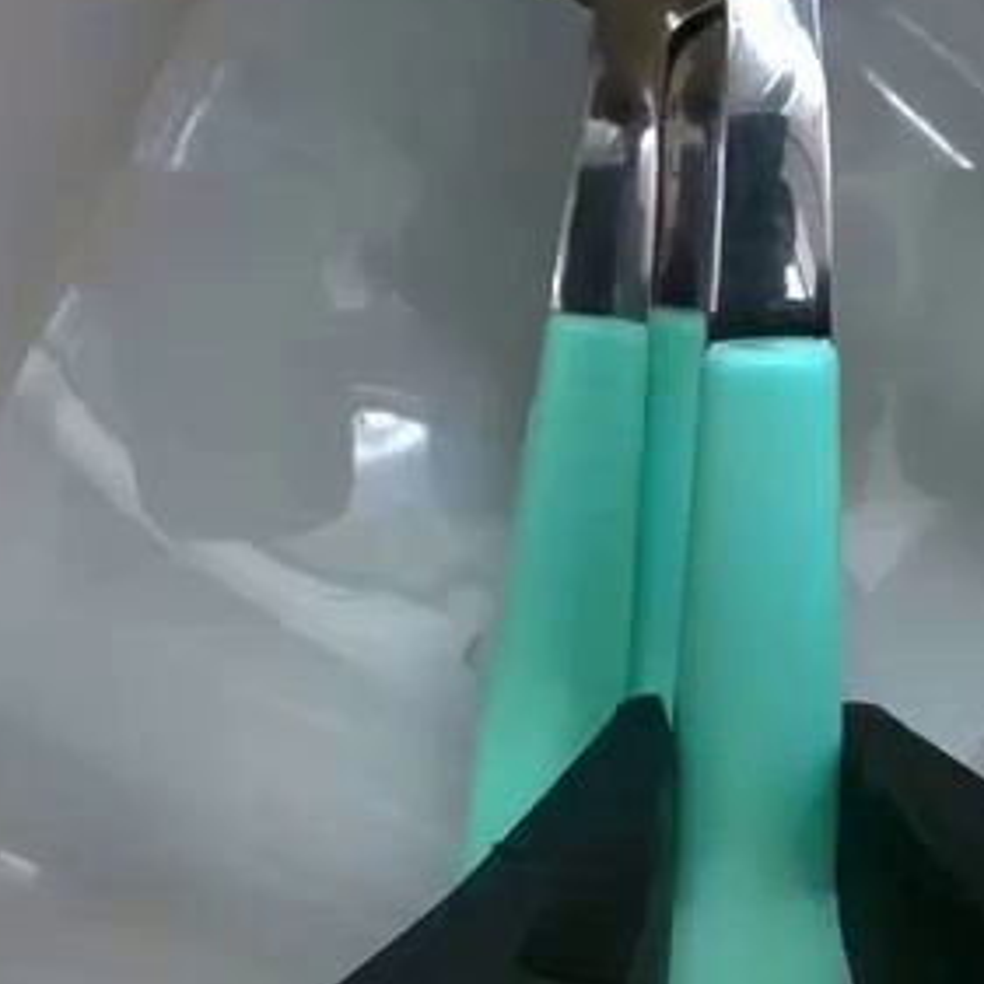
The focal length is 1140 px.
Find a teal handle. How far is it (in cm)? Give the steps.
Pixel: (569, 590)
Endpoints: (505, 585), (633, 605)
Apparent size = √((633 − 505)² + (605 − 585)²) = 130 px
Actual size ≈ 1.4 cm
Depth = focal length × actual size / apparent size = 1140 × 1.4 / 130 = 12.3 cm
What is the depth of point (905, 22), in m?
0.12
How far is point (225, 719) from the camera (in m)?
0.15
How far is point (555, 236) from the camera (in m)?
0.12
